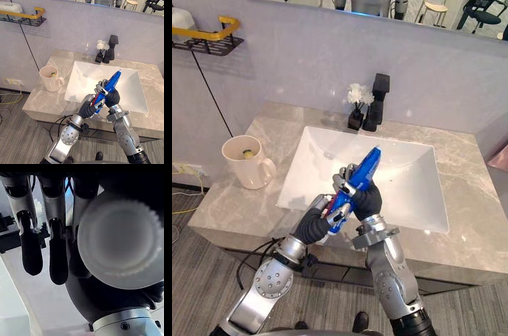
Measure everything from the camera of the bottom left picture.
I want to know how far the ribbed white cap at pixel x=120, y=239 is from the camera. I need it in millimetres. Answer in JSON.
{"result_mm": 102}
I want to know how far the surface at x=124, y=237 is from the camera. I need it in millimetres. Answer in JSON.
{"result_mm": 101}
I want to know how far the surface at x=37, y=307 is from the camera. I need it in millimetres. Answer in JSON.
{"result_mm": 572}
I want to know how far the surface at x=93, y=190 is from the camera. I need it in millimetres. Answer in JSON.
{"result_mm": 95}
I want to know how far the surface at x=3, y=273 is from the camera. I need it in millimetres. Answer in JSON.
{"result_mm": 381}
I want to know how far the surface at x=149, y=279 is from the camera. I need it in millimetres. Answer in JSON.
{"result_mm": 107}
